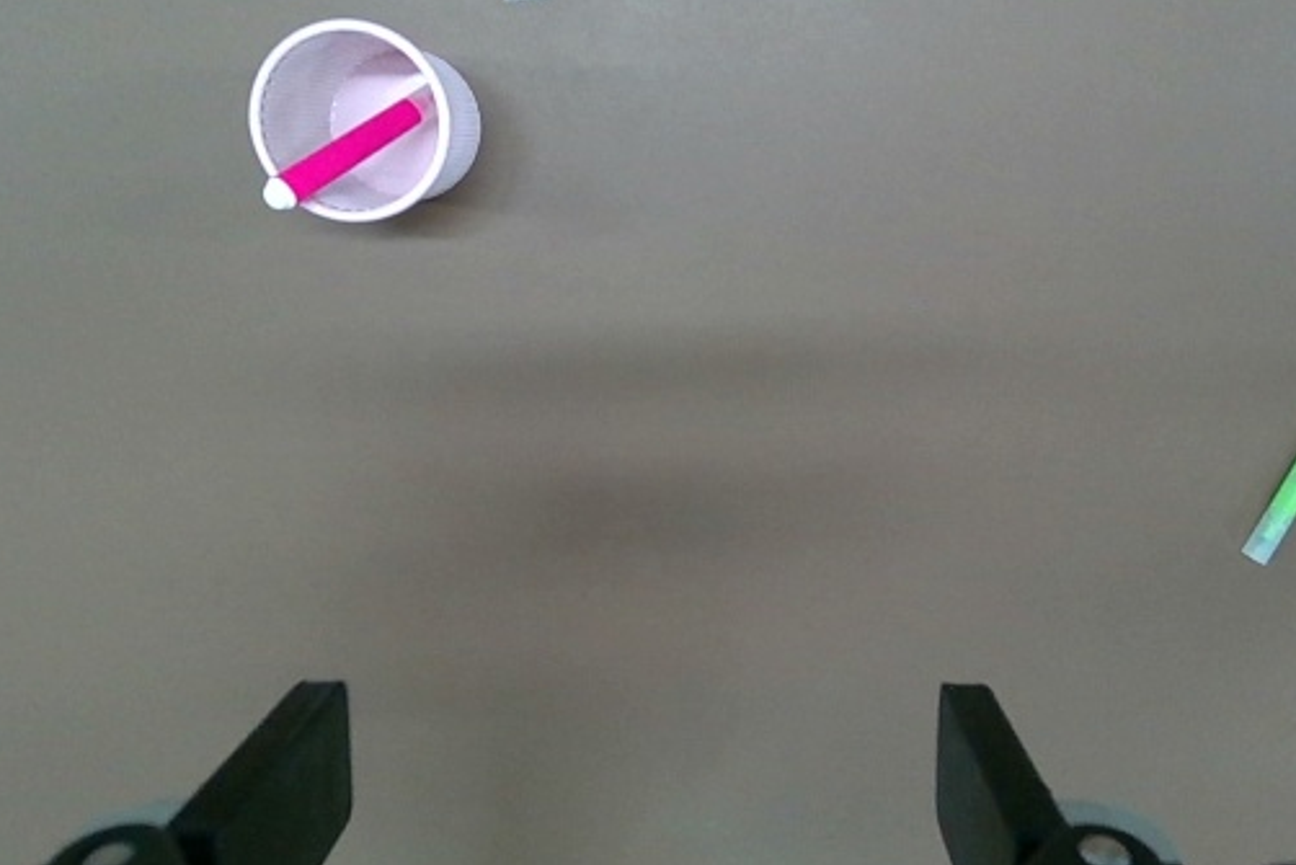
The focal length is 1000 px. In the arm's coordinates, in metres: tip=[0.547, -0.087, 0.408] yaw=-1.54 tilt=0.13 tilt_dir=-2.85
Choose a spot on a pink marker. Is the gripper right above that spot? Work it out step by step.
Pink marker: at (360, 143)
Going straight down, the gripper lands at: (666, 281)
Error right in the image ≈ -0.145 m
Error up in the image ≈ 0.084 m
Image right, in the arm's axes = (cos(yaw), sin(yaw)) = (cos(-1.54), sin(-1.54)) = (0.031, -1.000)
Image up, in the arm's axes = (-sin(yaw), cos(yaw)) = (1.000, 0.031)
Move = error right × image right + error up × image up = -0.145 × (0.031, -1.000) + 0.084 × (1.000, 0.031) = (0.080, 0.148) m
Target = tip + move = (0.547, -0.087) + (0.080, 0.148) = (0.627, 0.061) m
Distance to move = √(0.080² + 0.148²) = 0.168 m
Lined up (within 0.02 m)? 0.168 ≥ 0.02, so no
